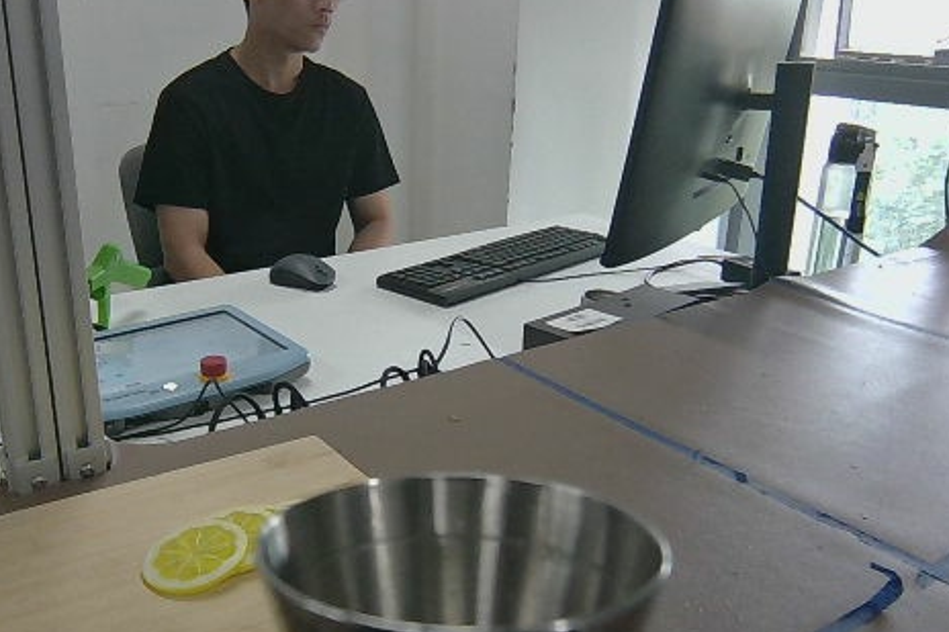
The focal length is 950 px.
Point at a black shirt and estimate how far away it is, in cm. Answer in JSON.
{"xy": [275, 164], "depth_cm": 180.4}
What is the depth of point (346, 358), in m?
1.139
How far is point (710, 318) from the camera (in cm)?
97.0
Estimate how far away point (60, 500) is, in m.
0.612
